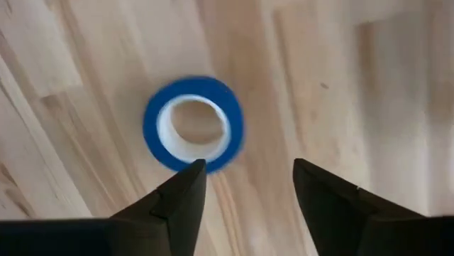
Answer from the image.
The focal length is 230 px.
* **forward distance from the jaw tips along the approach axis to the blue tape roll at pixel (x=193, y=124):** 6 centimeters
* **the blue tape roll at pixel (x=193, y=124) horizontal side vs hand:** left
